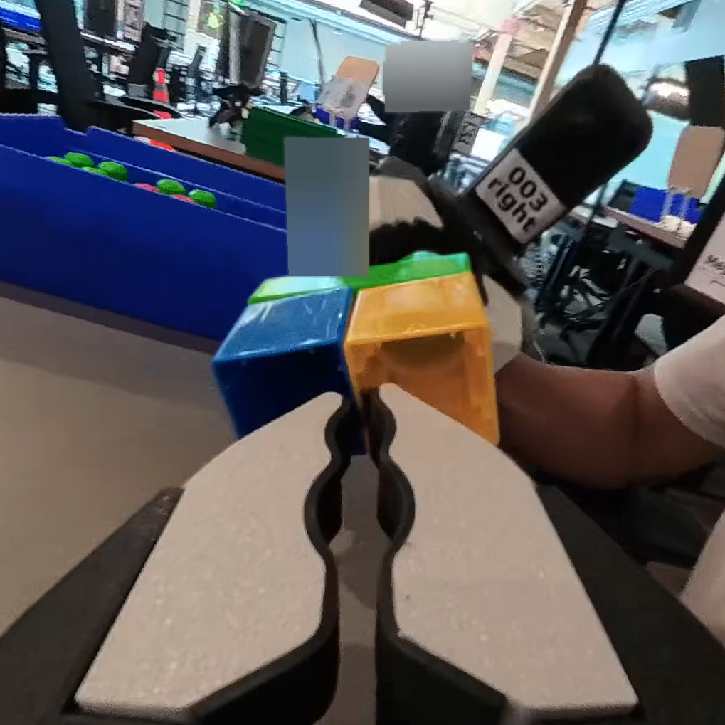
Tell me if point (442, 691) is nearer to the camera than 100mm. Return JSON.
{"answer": true}

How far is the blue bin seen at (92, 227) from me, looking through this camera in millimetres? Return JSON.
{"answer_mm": 434}

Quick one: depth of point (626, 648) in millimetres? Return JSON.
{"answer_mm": 65}

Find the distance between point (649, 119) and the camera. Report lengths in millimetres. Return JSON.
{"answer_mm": 259}

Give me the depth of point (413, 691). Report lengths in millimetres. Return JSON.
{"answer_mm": 65}

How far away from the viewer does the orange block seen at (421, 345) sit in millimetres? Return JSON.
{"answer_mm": 128}

